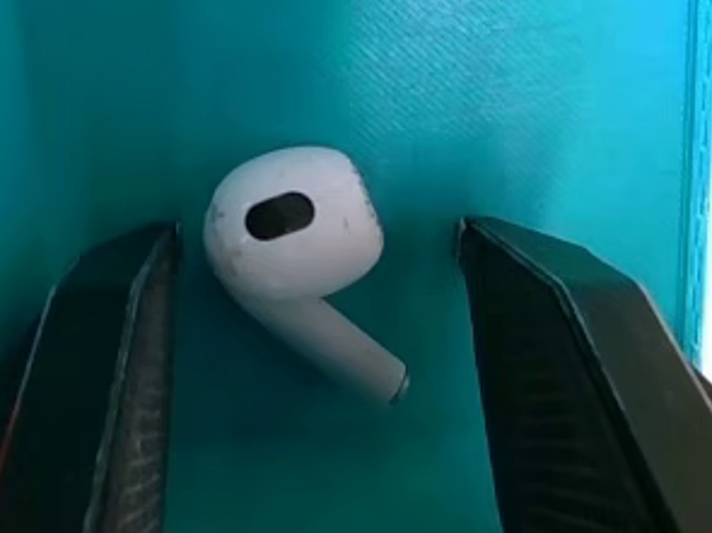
depth reading for the earbud @ [293, 239] - 3.6 inches
the spot at [259, 302] distance from viewpoint - 3.7 inches
the spot at [129, 437] distance to camera - 2.6 inches
the spot at [68, 372] or the spot at [348, 157] farther away - the spot at [348, 157]
measured depth of the spot at [13, 367] - 2.6 inches
